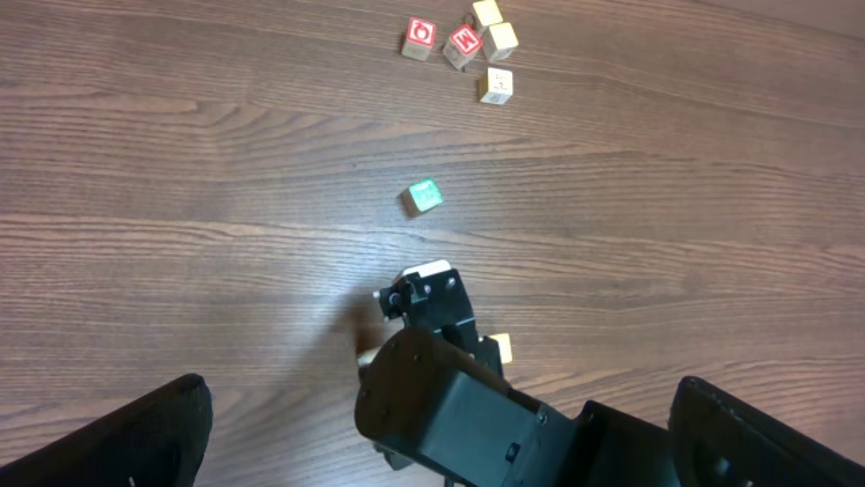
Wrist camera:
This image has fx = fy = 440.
Toward the white block at pixel (496, 81), the green block at pixel (422, 196) must move in the image in this vertical direction: up.
As the camera sees it, getting the pale wooden block at pixel (464, 42) to the whitish block at pixel (500, 38) takes a move of 4.4 centimeters to the right, 1.2 centimeters up and 1.6 centimeters forward.
